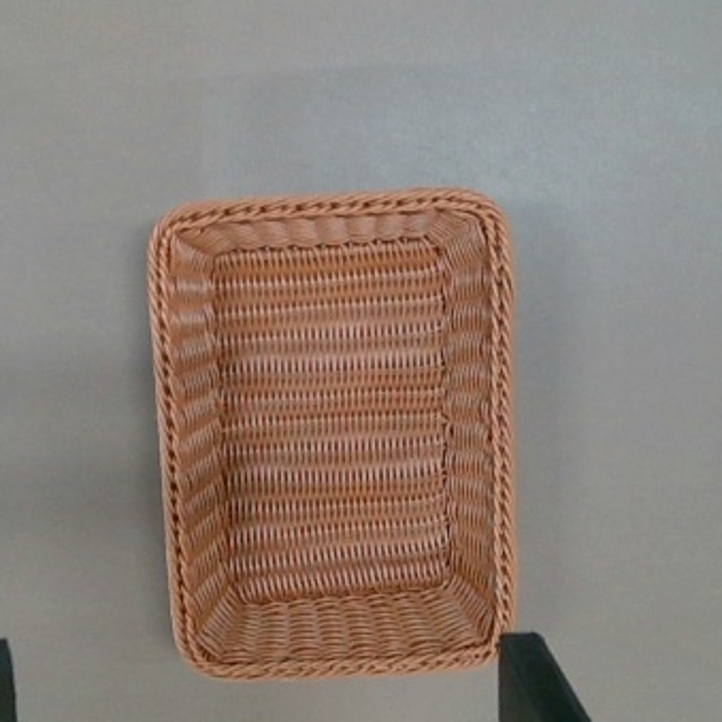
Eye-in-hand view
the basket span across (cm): 23.8
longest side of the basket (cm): 33.4
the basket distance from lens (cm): 61.0
